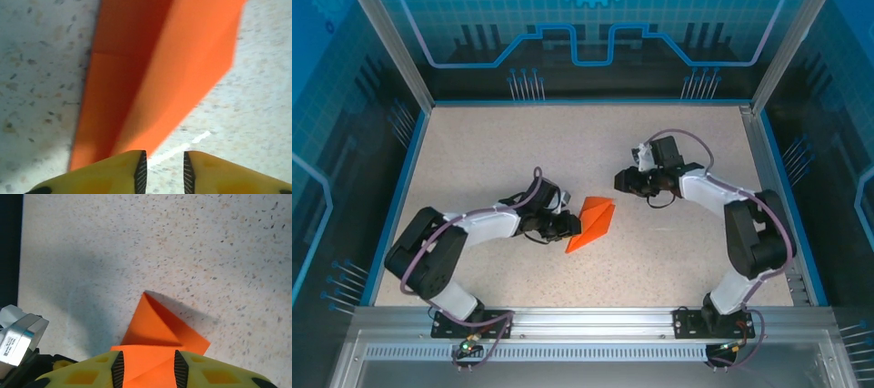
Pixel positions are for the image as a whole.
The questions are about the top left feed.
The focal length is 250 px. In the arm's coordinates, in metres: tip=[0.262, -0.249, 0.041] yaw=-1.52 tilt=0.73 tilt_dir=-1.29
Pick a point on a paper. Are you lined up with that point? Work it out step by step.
Paper: at (168, 34)
Where the gripper would land if it went straight down: (123, 129)
Offset right in the picture: about 0.026 m
Offset up in the picture: about 0.042 m
Picture right, in the arm's axes = (cos(yaw), sin(yaw)) = (cos(-1.52), sin(-1.52)) = (0.051, -0.999)
Picture up, in the arm's axes = (-sin(yaw), cos(yaw)) = (0.999, 0.051)
Move = offset right * picture right + offset up * picture up = 0.026 * (0.051, -0.999) + 0.042 * (0.999, 0.051) = (0.043, -0.024) m
Target = tip + move = (0.262, -0.249) + (0.043, -0.024) = (0.305, -0.273) m
Distance to move = sqrt(0.043^2 + (-0.024)^2) = 0.049 m
Lined up (within 0.02 m)? 0.049 >= 0.02, so no
